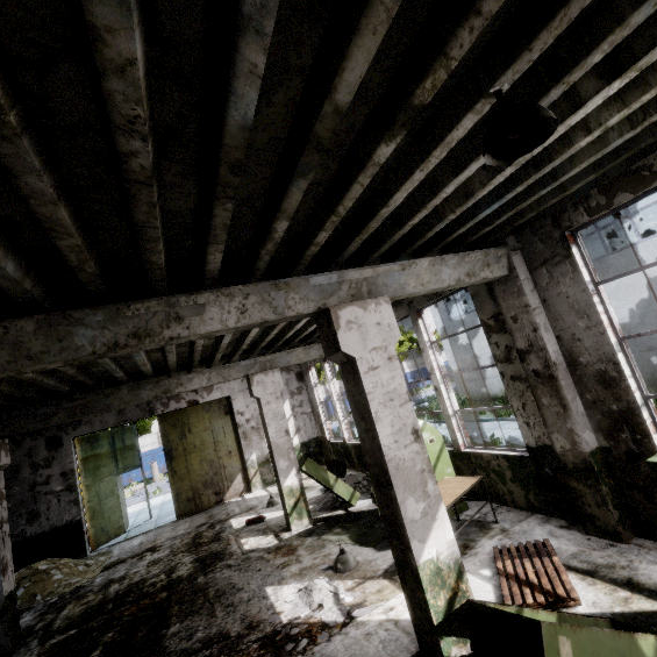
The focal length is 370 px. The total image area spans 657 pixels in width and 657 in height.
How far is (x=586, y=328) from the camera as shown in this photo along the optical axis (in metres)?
5.07

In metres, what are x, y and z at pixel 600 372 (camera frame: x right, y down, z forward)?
(3.70, 0.59, 5.02)

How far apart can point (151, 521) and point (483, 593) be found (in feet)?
48.6

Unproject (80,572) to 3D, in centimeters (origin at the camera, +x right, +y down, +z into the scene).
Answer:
(-696, 685, 1082)

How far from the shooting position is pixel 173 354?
7329 millimetres

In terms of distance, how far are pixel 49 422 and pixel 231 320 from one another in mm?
6819

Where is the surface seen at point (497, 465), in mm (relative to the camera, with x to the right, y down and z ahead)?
(3207, 2598, 7126)

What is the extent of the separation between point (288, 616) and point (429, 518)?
10.5 ft

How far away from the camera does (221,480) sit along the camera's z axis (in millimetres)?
14895

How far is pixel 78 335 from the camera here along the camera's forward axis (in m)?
3.44

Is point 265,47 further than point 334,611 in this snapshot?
No

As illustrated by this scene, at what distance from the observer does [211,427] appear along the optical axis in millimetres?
15219

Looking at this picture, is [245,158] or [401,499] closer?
[245,158]

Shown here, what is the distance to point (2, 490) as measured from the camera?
791 cm

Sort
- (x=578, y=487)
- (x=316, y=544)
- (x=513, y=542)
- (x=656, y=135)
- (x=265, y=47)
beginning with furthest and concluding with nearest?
(x=316, y=544) → (x=513, y=542) → (x=578, y=487) → (x=656, y=135) → (x=265, y=47)

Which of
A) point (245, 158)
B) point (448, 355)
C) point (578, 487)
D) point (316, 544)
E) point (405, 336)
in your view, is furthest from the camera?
point (405, 336)

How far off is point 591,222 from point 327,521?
27.1 feet

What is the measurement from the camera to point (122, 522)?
14361mm

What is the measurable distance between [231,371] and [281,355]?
1.38m

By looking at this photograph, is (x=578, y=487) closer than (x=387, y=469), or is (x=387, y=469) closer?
(x=387, y=469)

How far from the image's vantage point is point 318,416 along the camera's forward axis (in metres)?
15.9

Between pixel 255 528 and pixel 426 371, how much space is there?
35249 millimetres

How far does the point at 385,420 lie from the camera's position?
4.23m
